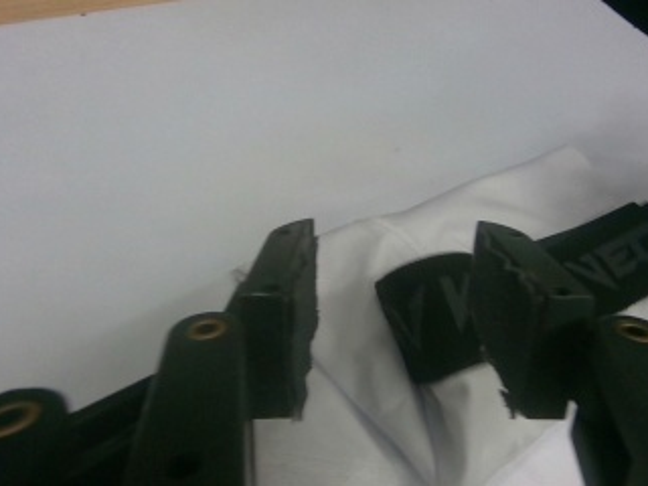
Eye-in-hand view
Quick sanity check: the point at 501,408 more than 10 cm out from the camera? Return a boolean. true
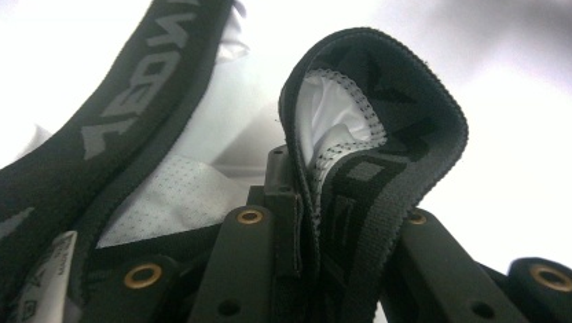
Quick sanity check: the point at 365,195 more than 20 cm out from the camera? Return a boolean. false
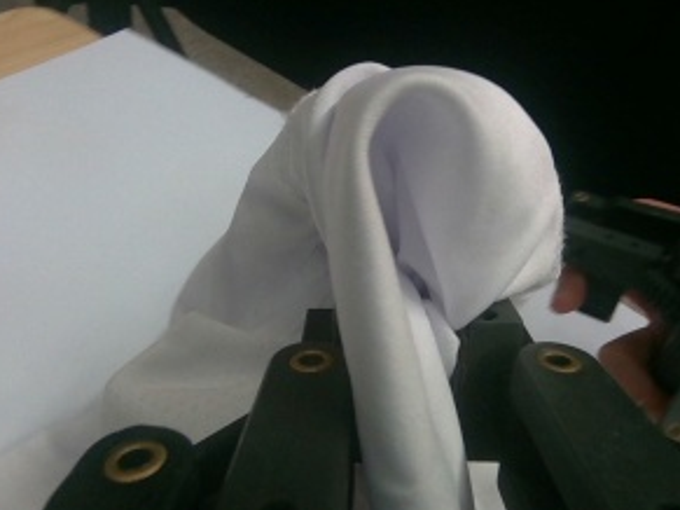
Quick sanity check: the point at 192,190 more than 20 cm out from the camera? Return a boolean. true
